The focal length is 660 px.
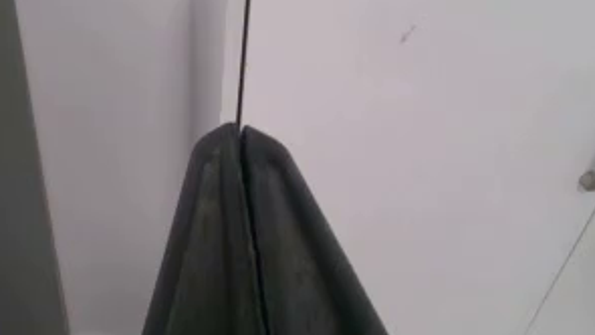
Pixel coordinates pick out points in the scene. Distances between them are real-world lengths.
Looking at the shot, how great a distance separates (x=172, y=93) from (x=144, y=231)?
0.574ft

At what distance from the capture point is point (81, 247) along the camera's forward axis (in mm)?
707

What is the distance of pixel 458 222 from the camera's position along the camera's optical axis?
1.429 ft

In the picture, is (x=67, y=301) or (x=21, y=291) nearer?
(x=21, y=291)

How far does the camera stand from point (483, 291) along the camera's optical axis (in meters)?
0.48

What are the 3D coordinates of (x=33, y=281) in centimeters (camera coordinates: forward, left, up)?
(59.0, 24.9, -10.8)

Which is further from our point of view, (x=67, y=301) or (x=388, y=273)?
(x=67, y=301)

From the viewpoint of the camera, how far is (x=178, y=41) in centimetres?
58.5

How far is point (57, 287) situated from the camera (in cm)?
71.4

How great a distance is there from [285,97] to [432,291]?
0.633 feet

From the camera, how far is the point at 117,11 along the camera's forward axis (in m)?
0.55

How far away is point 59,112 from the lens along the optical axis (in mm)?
600

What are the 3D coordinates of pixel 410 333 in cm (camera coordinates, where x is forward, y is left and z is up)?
(50.1, -8.0, -12.2)

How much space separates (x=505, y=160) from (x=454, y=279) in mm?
97

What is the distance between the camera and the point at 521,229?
0.45 m

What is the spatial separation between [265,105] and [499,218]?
176 millimetres

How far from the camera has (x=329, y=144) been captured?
1.256 ft

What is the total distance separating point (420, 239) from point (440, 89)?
0.347ft

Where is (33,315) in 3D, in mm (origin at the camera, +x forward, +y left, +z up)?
(587, 248, -140)
